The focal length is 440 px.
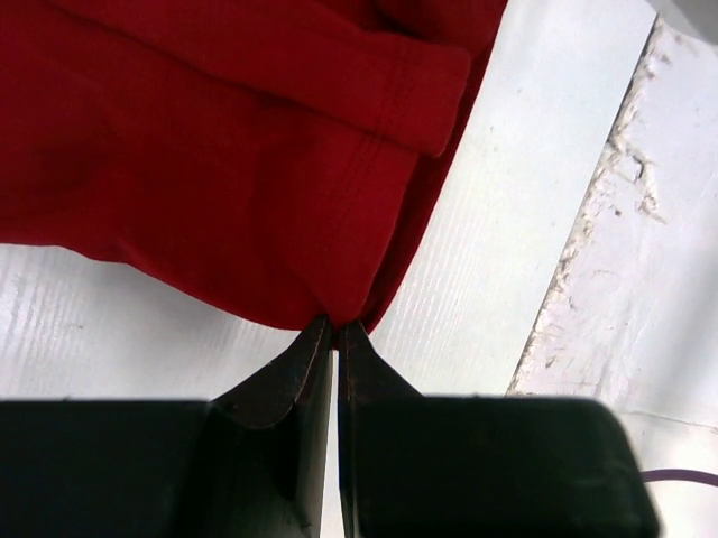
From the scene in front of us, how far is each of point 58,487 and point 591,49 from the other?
0.301 m

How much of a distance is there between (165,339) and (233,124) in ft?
0.303

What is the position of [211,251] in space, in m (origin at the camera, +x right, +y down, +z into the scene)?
(-0.050, -0.009, 0.152)

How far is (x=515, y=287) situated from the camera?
0.864ft

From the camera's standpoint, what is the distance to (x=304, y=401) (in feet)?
0.259

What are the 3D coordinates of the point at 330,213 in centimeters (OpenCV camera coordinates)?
(-0.8, -2.1, 14.9)

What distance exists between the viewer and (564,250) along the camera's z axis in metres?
0.275

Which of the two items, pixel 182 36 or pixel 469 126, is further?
pixel 469 126

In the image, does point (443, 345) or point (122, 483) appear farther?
point (443, 345)

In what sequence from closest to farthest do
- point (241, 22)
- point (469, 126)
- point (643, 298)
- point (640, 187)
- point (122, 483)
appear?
point (122, 483), point (241, 22), point (469, 126), point (640, 187), point (643, 298)

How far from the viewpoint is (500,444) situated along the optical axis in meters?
0.033

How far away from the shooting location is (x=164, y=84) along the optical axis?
0.143 meters

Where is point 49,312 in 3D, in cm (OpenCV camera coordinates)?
(-11.3, 1.3, 16.1)

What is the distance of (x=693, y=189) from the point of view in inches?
12.53

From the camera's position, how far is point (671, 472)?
0.419 meters

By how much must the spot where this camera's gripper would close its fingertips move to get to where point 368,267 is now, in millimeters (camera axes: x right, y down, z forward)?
(10, -20, 4)

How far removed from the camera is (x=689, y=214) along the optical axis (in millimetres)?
324

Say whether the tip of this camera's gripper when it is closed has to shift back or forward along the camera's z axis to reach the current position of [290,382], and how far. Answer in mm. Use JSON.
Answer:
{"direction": "back", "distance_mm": 61}

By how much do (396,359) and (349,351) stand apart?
0.134m

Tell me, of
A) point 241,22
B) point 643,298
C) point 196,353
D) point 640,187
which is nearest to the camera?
point 241,22

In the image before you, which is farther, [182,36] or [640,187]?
[640,187]

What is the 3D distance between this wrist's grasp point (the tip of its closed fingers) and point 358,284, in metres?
0.016

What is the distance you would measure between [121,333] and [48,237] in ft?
0.151

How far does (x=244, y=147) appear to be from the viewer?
0.493 ft

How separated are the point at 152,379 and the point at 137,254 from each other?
0.061 metres

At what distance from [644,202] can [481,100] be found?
0.519 feet

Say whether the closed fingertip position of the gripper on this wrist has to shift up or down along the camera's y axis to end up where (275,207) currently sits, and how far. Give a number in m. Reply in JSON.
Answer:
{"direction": "up", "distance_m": 0.040}
